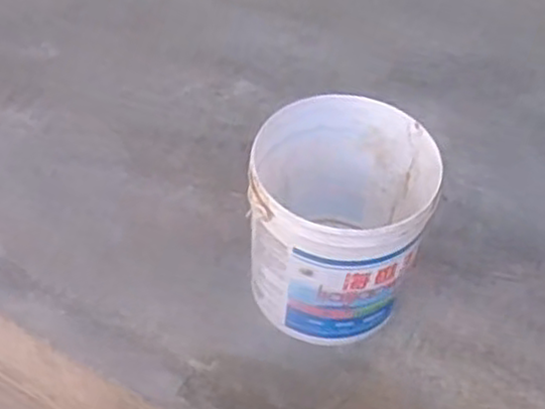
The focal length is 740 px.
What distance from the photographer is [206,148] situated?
1.01 meters

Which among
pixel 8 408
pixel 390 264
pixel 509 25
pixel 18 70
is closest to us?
pixel 390 264

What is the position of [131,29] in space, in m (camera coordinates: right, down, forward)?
(-0.219, -0.272, 1.154)

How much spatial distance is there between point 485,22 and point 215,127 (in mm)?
523

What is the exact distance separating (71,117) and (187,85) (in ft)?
0.57

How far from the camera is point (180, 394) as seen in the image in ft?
2.53

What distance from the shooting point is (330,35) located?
1190mm

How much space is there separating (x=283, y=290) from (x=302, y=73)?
46.9 centimetres

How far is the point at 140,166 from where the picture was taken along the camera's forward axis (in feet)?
3.22

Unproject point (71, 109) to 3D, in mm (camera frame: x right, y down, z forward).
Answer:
(-282, -133, 1039)

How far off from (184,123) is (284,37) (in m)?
0.25

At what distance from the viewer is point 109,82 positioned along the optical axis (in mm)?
1077

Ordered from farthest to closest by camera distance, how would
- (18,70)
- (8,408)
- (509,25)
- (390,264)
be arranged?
(509,25), (18,70), (8,408), (390,264)

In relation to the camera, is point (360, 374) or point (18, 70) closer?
point (360, 374)

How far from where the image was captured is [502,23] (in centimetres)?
124.9

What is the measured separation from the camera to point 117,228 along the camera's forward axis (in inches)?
35.77

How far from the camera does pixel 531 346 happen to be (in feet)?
2.71

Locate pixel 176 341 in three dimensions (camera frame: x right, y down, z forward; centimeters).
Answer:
(-10.4, 14.8, 80.7)

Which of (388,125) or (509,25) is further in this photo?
(509,25)

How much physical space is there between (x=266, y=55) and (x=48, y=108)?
0.34m

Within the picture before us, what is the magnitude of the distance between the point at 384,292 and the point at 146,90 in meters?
0.50

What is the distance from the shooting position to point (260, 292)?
2.681 ft

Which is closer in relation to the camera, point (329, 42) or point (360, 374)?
point (360, 374)
